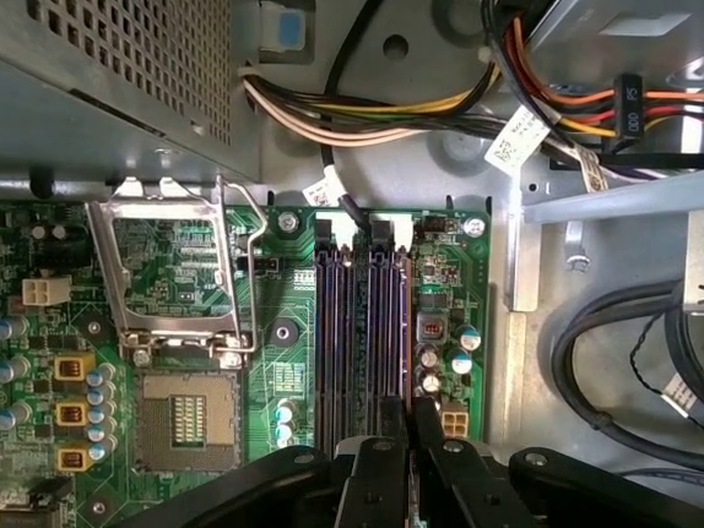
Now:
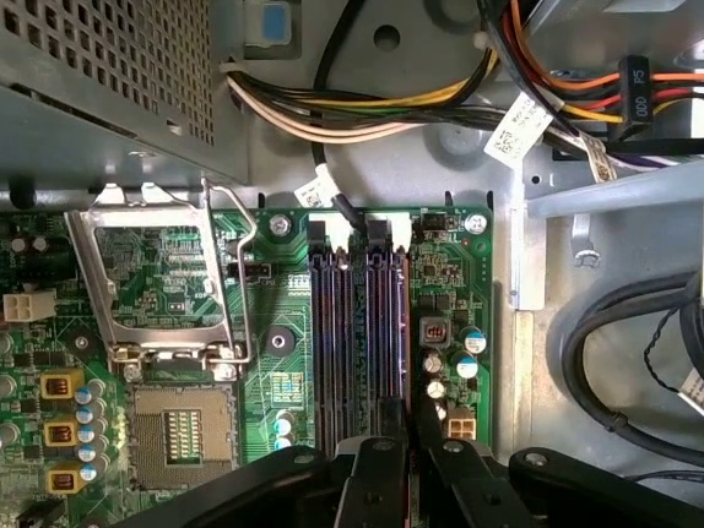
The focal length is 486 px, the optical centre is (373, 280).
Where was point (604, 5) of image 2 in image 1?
[599, 28]
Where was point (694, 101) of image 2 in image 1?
[685, 118]
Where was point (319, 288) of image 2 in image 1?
[323, 283]
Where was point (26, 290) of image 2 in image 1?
[43, 276]
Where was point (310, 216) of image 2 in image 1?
[317, 214]
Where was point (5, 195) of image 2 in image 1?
[25, 184]
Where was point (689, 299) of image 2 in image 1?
[674, 305]
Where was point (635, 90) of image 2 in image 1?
[628, 106]
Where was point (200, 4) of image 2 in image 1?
[223, 12]
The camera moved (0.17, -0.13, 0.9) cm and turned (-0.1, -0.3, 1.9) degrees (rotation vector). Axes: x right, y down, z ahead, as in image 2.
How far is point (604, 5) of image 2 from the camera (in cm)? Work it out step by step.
Same point in image 1: (599, 28)
Lens distortion: small
With the camera's turn undone = (599, 28) rotated by (0.1, 0.3, -1.9) degrees = (594, 19)
Parallax in y = 19 − 5 = 14 px
Pixels from centre = 19 − 280 = -261 px
Depth = (focal length × move down − pixels from centre × move ahead) ÷ parallax = (486 × (-0.13) − (-261) × 0.9) ÷ 14 = (-63.18 − (-234.9)) ÷ 14 = 171.72 ÷ 14 = 12.3 cm
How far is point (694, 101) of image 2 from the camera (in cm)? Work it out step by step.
Same point in image 1: (685, 118)
Lens distortion: small
With the camera's turn undone = (685, 118) rotated by (0.1, 0.3, -1.9) degrees = (683, 106)
Parallax in x = 683 − 694 = -11 px
Pixels from centre = 683 − 373 = 310 px
Depth = (focal length × move right − pixels from centre × move ahead) ÷ parallax = (486 × 0.17 − 310 × 0.9) ÷ (-11) = (82.62 − 279) ÷ (-11) = -196.38 ÷ (-11) = 17.9 cm
